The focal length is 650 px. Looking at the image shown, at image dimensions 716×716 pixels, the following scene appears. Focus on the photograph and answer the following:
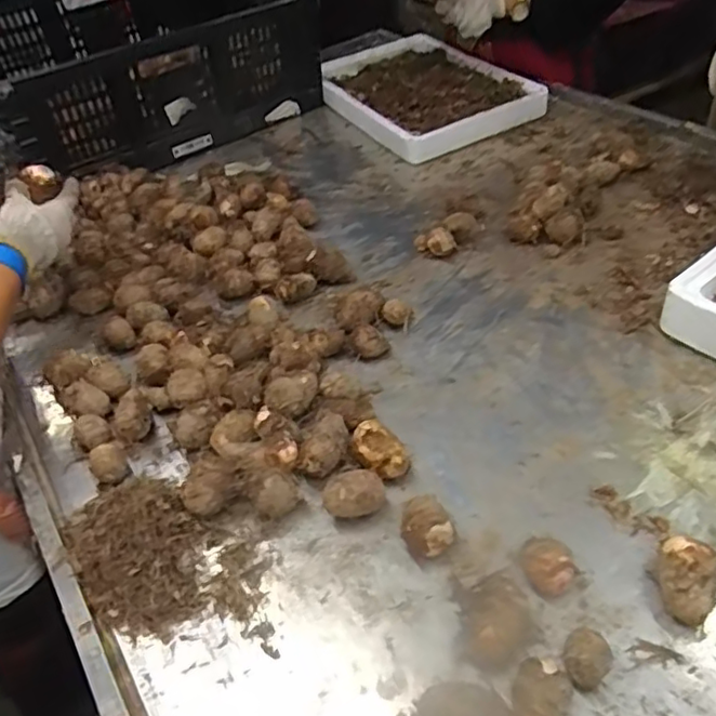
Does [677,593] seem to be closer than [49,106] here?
Yes

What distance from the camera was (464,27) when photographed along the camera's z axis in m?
1.22

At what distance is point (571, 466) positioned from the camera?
25.47 inches

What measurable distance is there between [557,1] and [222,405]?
1.11 metres

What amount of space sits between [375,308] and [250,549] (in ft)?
1.12

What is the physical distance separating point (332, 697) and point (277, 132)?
1146 mm

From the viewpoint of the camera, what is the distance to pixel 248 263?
93.2cm

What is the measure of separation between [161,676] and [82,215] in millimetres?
843

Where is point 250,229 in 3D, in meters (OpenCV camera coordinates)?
(-0.162, -0.192, 0.981)

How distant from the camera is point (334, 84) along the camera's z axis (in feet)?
4.72

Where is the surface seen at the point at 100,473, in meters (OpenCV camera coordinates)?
(-0.268, 0.120, 0.680)

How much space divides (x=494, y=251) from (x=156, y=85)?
73.7cm

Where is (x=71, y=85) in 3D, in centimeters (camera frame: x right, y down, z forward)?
(-51.4, -48.8, 117.3)

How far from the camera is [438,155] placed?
1187 mm

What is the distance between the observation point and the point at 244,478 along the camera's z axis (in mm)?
627

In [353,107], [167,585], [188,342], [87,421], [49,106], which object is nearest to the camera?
[167,585]

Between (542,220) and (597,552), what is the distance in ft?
1.71

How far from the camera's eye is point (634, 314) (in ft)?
2.65

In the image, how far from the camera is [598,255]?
0.91 m

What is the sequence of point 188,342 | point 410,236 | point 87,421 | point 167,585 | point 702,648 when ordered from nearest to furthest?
point 702,648 → point 167,585 → point 87,421 → point 188,342 → point 410,236

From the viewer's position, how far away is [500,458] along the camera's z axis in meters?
0.67

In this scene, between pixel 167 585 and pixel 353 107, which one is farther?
pixel 353 107

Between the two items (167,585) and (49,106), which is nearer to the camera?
(167,585)
